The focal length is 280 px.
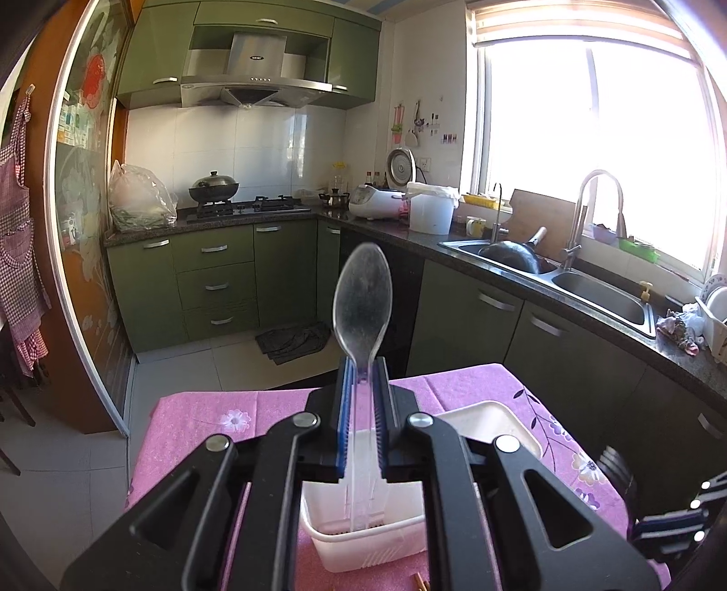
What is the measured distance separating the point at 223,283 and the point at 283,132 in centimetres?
121.3

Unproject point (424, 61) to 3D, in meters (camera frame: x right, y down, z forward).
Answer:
(0.416, -1.534, 1.290)

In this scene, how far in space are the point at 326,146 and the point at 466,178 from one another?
119.6 cm

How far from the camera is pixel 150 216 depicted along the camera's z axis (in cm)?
111.2

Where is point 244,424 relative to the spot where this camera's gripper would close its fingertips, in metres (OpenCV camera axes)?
(-0.151, 0.130, 0.185)

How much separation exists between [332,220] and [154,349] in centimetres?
133.1

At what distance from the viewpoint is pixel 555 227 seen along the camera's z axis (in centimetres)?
94.6

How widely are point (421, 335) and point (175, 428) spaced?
0.914m

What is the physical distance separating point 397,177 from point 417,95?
63.4 cm

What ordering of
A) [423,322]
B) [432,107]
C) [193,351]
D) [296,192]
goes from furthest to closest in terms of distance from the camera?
[296,192] > [193,351] > [432,107] > [423,322]

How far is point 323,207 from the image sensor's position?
179.3cm

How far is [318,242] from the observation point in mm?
1683

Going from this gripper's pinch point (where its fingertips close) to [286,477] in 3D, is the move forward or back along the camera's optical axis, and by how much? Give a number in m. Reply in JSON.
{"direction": "back", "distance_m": 0.075}

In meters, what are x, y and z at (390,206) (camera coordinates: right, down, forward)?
(0.152, -0.465, 1.355)

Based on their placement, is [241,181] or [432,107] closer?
[432,107]

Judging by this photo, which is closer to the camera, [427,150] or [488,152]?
[488,152]

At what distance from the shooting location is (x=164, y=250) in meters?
1.183

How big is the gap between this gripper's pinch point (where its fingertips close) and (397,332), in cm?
107.4

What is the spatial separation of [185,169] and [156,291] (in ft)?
2.878

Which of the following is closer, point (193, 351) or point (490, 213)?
point (490, 213)

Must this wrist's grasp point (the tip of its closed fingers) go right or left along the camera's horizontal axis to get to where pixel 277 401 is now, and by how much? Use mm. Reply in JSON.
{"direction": "left", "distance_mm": 116}

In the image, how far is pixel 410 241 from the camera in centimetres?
100.4

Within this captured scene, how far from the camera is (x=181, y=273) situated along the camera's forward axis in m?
1.289

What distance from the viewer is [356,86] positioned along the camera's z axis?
5.022 feet

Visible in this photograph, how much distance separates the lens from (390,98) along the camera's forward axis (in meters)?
1.603

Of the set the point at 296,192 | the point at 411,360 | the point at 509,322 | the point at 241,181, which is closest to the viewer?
the point at 509,322

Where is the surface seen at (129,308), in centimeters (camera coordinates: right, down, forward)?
(-128.9, 5.7, 116.7)
